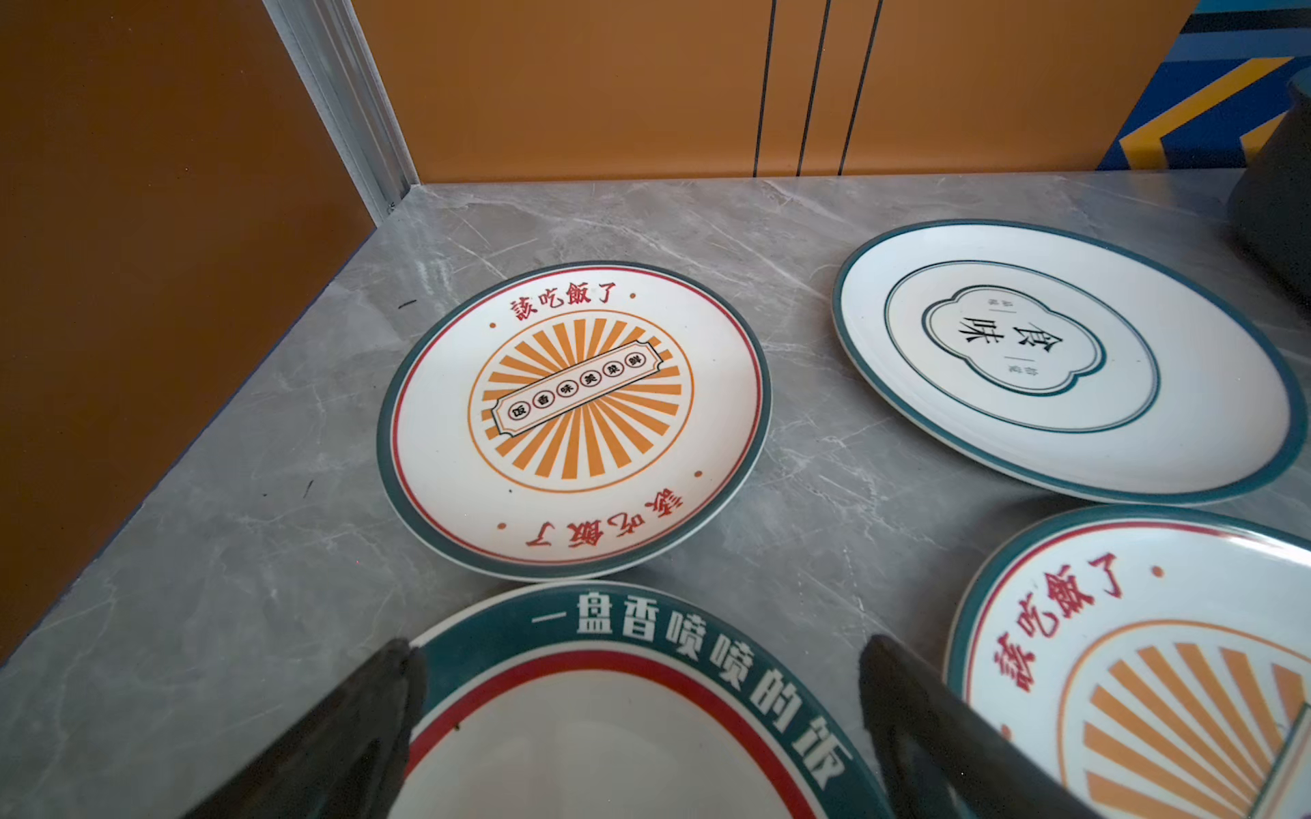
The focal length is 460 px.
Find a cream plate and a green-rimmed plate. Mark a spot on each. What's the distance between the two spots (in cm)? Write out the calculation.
Cream plate: at (1058, 356), depth: about 22.3 cm
Green-rimmed plate: at (575, 419), depth: about 22.2 cm
Difference in the image plane: about 23.7 cm
Depth difference = 22.3 - 22.2 = 0.1 cm
Distance = sqrt(difference in the image plane^2 + depth difference^2) = sqrt(23.7^2 + 0.1^2) = 23.7 cm
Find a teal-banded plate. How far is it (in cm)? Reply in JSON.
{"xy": [603, 703], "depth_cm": 14.9}
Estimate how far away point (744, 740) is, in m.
0.136
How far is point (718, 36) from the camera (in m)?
0.345
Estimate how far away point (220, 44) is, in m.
0.284
